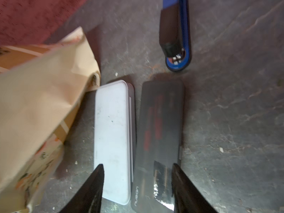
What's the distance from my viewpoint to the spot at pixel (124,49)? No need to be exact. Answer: roughly 27 centimetres
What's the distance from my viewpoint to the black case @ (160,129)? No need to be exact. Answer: roughly 19 centimetres
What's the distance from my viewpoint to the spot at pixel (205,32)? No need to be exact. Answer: roughly 19 centimetres
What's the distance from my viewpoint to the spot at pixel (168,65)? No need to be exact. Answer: roughly 21 centimetres
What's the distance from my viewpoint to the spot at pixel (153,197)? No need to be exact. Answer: roughly 18 centimetres
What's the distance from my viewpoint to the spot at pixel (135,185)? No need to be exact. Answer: roughly 19 centimetres
